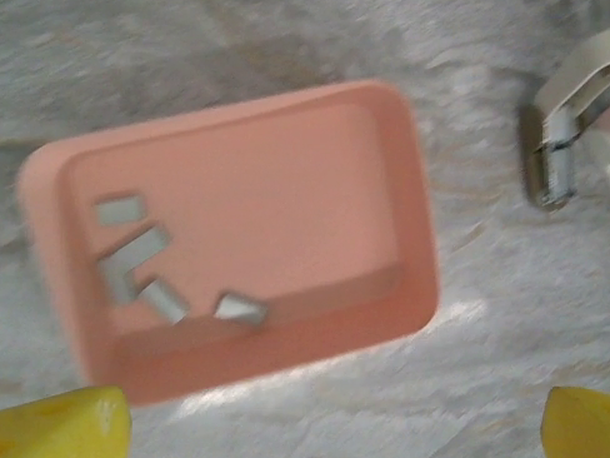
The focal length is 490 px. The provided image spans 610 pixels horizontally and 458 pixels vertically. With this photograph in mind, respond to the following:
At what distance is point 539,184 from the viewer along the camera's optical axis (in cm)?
28.1

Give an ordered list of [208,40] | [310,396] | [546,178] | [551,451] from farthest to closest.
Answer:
[310,396], [546,178], [208,40], [551,451]

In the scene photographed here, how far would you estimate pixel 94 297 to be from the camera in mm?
260

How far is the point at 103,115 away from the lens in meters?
0.26

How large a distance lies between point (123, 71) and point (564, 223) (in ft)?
0.89

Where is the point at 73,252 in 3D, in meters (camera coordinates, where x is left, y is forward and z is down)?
(0.115, 0.249, 0.011)

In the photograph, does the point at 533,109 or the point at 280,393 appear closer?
the point at 533,109

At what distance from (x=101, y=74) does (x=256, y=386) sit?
192mm

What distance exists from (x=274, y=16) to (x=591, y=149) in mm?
203

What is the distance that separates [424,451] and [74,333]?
0.23 metres

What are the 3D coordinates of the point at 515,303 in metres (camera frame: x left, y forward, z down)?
(-0.134, 0.305, 0.047)

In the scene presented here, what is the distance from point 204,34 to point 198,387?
0.18 m

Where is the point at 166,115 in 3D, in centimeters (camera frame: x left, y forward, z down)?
(7.2, 26.0, -5.9)

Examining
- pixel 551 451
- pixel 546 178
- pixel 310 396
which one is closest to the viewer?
pixel 551 451

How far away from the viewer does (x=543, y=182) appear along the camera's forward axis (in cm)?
28.0

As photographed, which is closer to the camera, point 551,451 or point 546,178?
point 551,451

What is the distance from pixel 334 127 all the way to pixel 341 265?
7.9 cm

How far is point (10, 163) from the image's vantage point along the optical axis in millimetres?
255

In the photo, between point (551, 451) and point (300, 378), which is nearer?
point (551, 451)

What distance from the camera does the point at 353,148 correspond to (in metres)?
0.27

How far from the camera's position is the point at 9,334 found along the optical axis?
270mm

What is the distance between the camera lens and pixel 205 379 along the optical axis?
0.819ft

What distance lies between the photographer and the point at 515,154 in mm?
287
